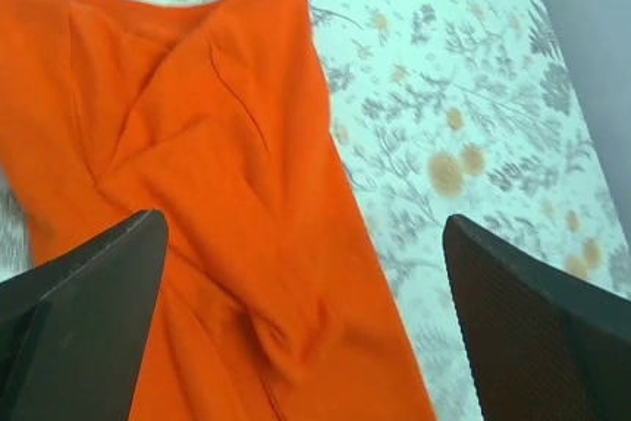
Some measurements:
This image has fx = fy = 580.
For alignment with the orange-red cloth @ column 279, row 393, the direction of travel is left.
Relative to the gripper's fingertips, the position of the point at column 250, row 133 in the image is higher.
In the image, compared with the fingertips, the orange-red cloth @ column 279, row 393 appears lower.
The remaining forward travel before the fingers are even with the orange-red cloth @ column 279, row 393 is 2.6 cm.
